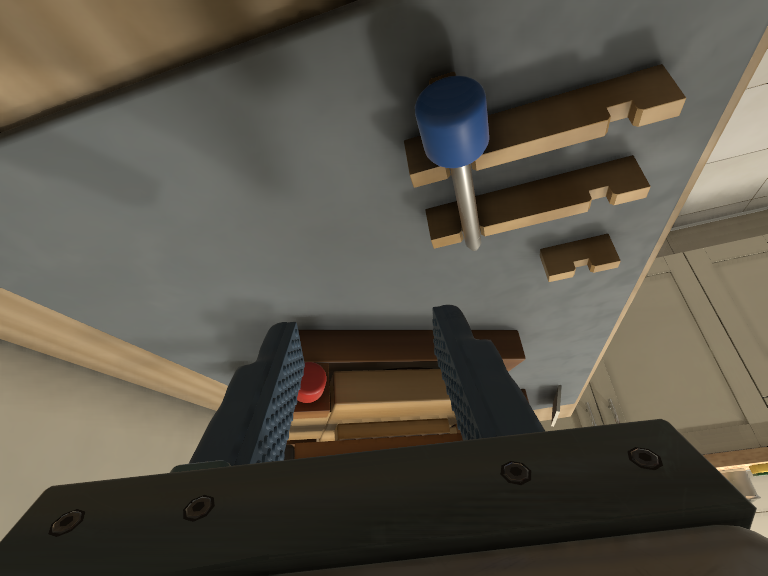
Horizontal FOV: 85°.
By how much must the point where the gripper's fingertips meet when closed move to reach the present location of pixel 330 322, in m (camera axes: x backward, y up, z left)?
(-0.158, -0.008, 0.034)

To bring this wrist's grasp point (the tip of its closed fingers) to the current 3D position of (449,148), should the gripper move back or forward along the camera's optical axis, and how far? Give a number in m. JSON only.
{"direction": "back", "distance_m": 0.019}

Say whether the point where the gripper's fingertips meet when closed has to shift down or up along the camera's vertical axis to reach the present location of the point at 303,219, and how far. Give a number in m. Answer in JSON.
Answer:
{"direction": "up", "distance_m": 0.054}

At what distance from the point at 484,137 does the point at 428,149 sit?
0.020 m

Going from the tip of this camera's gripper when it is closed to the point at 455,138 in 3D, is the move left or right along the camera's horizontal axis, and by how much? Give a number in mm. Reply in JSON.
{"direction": "right", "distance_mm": 30}

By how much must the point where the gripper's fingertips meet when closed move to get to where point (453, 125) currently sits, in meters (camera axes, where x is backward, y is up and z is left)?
(0.028, 0.071, -0.029)

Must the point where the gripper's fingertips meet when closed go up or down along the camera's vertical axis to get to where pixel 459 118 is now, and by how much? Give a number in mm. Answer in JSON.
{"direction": "up", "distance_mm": 73}

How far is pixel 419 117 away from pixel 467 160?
0.90 inches

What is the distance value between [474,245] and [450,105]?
0.085 metres

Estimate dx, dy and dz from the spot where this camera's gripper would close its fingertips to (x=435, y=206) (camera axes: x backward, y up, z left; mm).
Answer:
(-52, 60, -33)

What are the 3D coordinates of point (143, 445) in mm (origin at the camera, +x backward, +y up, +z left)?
(-420, -158, 241)

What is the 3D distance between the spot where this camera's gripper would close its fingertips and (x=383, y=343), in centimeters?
17.3

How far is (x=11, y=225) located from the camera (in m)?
0.197

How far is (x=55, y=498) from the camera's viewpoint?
0.071 metres

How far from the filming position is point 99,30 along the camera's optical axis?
0.135 metres

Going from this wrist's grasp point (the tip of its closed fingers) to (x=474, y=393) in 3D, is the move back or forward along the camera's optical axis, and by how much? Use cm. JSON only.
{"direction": "back", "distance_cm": 5.5}

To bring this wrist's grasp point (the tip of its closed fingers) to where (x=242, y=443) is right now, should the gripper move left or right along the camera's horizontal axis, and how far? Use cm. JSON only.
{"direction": "left", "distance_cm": 2.7}

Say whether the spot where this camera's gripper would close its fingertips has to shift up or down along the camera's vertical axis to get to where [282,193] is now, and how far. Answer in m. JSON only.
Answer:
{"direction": "up", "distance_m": 0.063}

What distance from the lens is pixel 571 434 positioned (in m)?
0.073

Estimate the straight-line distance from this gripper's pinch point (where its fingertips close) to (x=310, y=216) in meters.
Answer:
0.080
